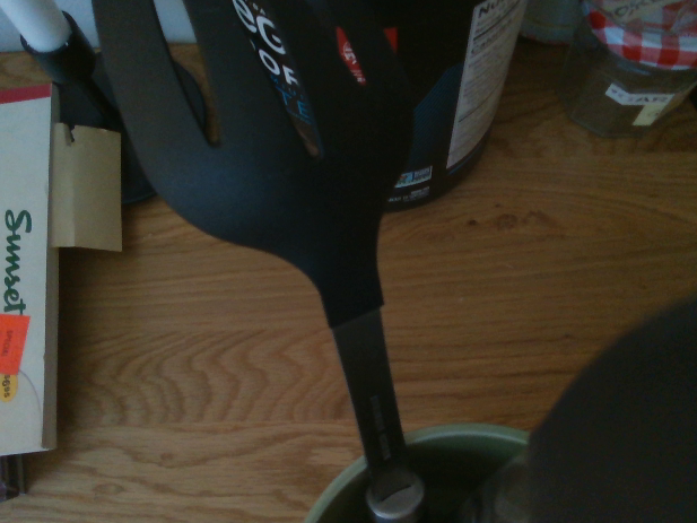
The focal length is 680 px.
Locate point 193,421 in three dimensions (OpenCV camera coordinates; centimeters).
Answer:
(-8.0, 8.3, 35.6)

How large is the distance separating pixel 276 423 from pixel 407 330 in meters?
0.084

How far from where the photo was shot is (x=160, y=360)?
367mm

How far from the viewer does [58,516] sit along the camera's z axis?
345mm

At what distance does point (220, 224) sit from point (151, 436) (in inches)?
9.55

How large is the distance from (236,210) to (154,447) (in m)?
0.247

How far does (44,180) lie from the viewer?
371 millimetres

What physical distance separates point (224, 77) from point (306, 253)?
4.2 centimetres

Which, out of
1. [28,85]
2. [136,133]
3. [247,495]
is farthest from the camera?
[28,85]

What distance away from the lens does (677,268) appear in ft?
1.216

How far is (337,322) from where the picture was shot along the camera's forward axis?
0.168m

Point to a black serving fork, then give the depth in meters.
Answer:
(264, 172), 0.142 meters

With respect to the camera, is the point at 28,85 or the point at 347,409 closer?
the point at 347,409

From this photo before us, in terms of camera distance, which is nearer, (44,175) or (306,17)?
(306,17)

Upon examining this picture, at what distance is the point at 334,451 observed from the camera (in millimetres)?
349

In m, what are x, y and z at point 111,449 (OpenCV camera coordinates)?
(-0.122, 0.096, 0.354)

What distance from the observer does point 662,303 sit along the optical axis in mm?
366

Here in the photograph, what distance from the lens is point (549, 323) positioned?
14.37 inches
